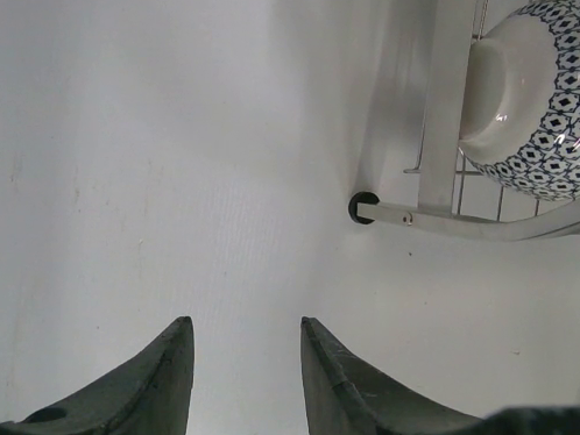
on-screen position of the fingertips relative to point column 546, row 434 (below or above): above
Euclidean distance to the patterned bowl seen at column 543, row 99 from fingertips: 187mm
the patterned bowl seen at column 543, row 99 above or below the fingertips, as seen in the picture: above
